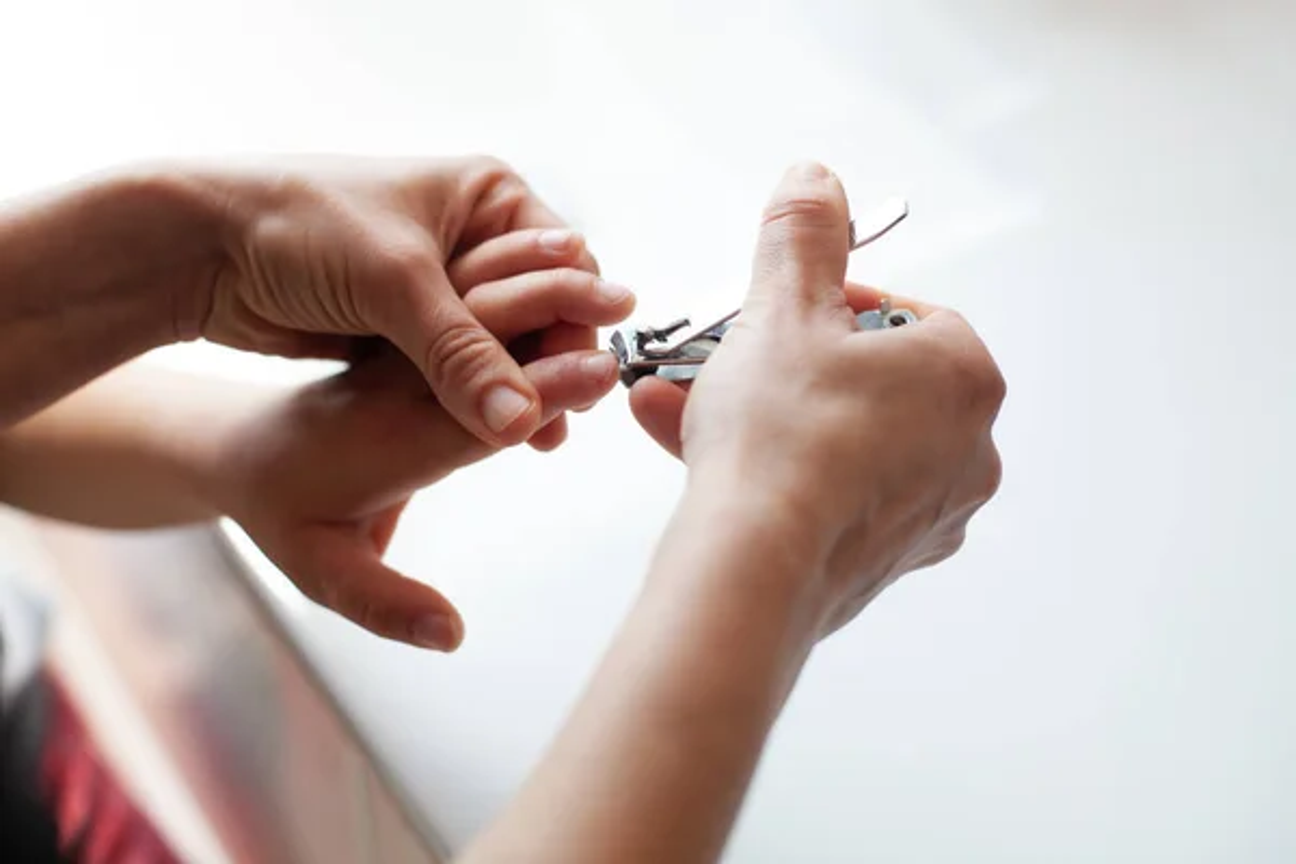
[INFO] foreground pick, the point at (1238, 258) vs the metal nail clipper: metal nail clipper
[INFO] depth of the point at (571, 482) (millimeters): 648
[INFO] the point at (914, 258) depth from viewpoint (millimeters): 676
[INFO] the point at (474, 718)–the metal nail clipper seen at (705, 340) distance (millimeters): 149
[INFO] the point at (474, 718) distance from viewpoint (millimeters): 608
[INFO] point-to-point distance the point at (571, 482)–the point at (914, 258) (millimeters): 140
